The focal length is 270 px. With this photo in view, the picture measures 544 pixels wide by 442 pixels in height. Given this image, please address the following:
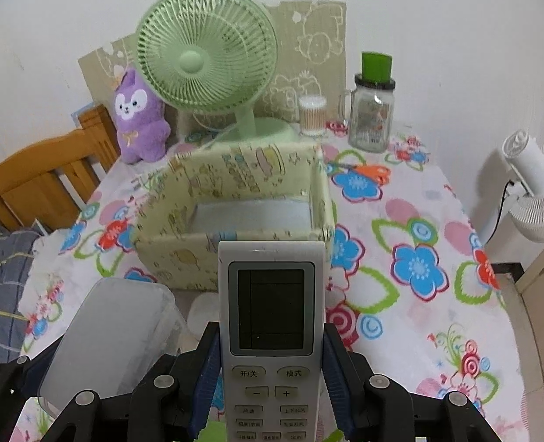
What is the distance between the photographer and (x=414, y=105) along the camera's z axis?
53.6 cm

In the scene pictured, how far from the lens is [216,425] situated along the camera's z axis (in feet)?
0.64

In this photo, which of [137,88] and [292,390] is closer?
[292,390]

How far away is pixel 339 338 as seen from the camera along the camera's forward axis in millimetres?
99

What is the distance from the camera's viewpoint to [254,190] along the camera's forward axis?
0.38 m

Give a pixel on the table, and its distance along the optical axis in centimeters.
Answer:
(426, 313), 25.6 centimeters

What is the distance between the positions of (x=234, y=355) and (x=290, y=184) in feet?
0.94

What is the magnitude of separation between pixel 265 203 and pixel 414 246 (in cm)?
21.4

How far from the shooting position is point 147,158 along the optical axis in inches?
21.25

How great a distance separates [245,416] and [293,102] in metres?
0.59

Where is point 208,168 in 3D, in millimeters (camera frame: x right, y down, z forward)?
(-86, -73, 358)

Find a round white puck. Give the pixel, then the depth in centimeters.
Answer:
(203, 307), 26.4 centimeters

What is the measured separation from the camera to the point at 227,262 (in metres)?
0.11

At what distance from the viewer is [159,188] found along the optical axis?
0.994 ft

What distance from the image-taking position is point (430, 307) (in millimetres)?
260

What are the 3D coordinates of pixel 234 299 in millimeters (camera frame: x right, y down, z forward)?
(-15, 31, 106)

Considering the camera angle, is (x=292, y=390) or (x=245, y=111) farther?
(x=245, y=111)

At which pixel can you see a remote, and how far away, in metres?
[270, 347], 0.101 metres

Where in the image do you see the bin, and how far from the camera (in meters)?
(238, 220), 0.368 meters

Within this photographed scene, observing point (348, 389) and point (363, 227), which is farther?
point (363, 227)

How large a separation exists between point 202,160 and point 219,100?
99mm
